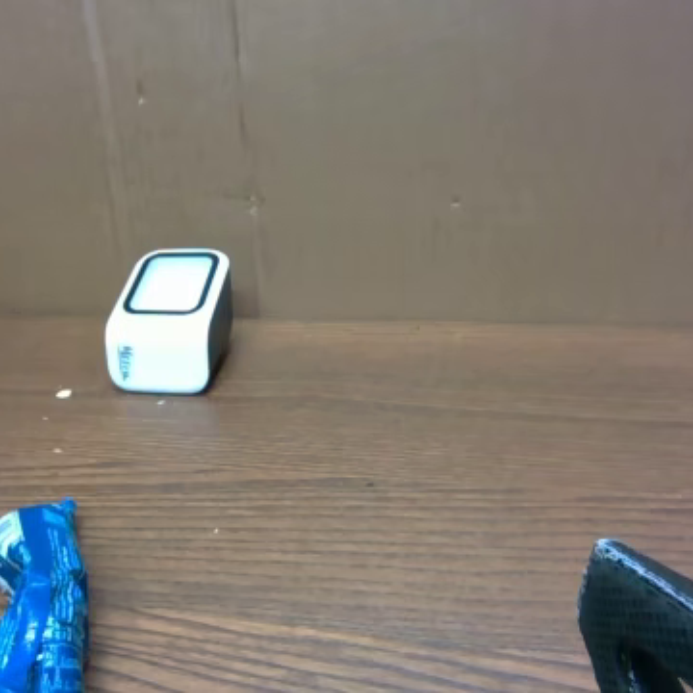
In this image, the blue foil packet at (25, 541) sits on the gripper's left.
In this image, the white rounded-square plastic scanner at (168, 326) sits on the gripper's left.
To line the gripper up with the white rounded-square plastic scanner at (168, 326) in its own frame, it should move 9.1 centimeters to the left and 12.9 centimeters down.
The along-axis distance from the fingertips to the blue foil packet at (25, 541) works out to 16.9 centimeters.
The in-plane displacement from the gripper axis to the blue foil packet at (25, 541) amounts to 12.6 centimeters to the left and 14.8 centimeters down.
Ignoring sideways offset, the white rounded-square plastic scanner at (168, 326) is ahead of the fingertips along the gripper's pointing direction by 40.1 centimeters.
